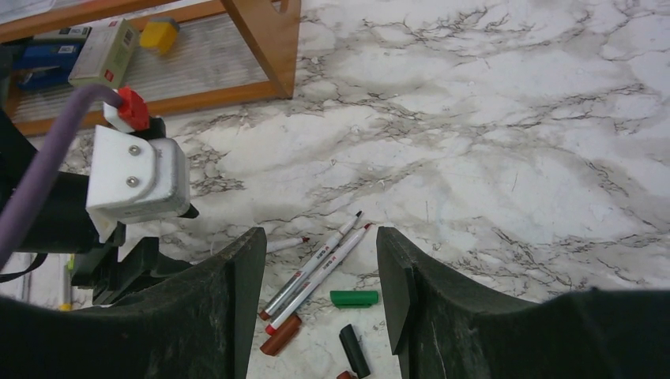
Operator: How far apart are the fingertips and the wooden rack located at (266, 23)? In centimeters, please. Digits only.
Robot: 29.0
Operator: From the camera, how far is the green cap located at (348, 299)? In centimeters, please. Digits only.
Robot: 29.8
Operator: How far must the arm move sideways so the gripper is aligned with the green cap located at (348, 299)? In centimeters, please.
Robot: 1.6 to the right
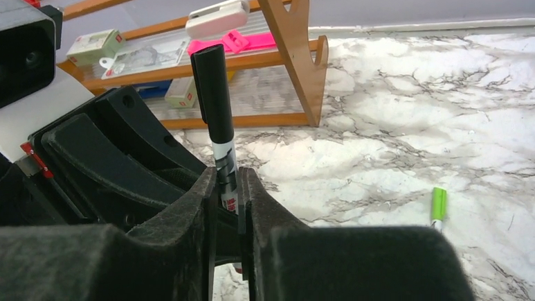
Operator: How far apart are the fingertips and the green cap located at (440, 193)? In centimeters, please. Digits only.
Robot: 32.5
